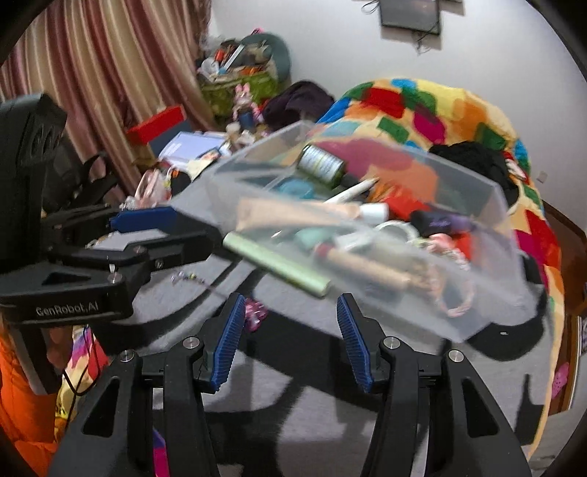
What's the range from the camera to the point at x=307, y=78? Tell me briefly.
Close to 1.463 m.
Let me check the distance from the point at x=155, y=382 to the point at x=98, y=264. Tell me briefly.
0.059 m
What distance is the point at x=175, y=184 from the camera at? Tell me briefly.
Estimated at 0.629 m.
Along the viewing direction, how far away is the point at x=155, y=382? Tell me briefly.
Estimated at 0.062 m.
